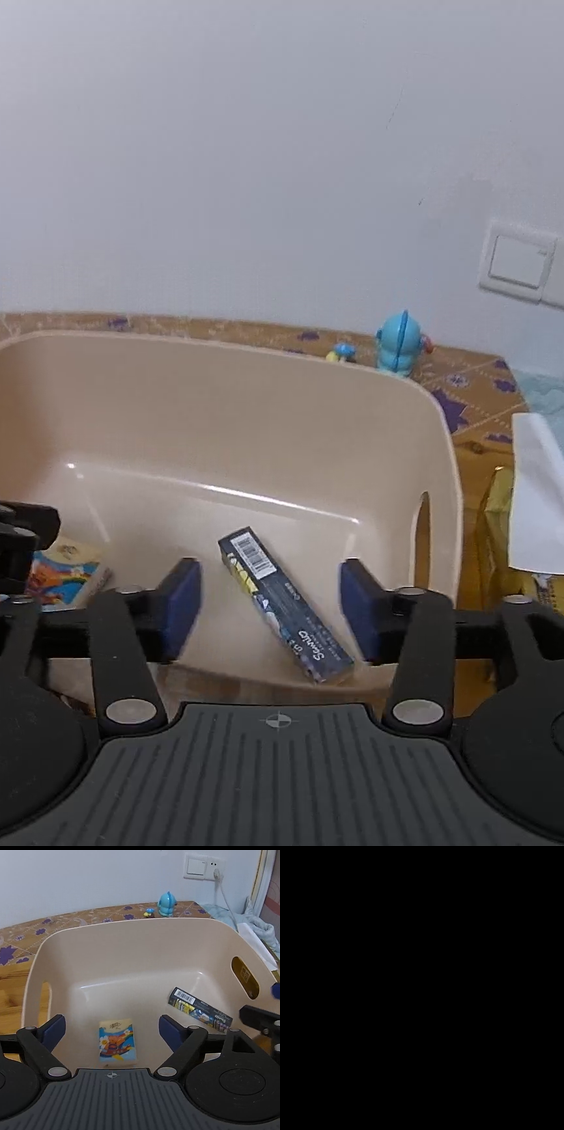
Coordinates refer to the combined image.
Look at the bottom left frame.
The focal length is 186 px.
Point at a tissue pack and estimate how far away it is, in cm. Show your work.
Position in the image: (116, 1041)
Edge pixels: (99, 1042), (134, 1039)
Span in pixels = √((134 - 99)² + (1042 - 1039)²) = 35 px
Actual span ≈ 4.6 cm
Depth = focal length · actual span / span in pixels = 186 · 4.6 / 35 = 24.4 cm
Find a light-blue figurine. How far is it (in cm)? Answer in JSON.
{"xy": [166, 903], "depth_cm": 47.1}
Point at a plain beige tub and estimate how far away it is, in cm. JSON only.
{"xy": [138, 940], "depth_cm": 28.3}
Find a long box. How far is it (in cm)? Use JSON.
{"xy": [200, 1009], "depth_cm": 25.8}
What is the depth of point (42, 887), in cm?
46.3
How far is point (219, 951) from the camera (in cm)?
28.4
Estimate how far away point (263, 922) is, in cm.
48.6
